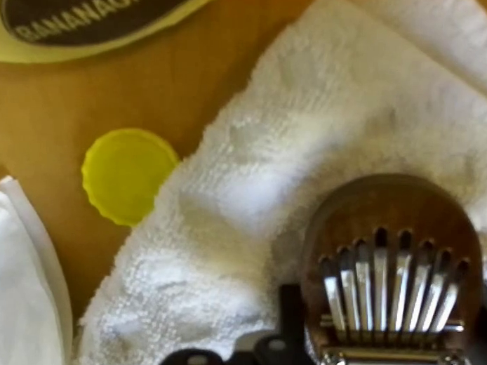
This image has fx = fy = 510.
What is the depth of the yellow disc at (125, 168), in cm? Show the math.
Actual size ≈ 3.2 cm
Opposite edges: (101, 214), (146, 131)
Size in pixels = sqrt((146 - 101)^2 + (214 - 131)^2) = 94 px
Distance = focal length * actual size / size in pixels = 510 * 3.2 / 94 = 17.4 cm
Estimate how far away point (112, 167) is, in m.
0.17
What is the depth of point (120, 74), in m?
0.16
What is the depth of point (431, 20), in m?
0.14
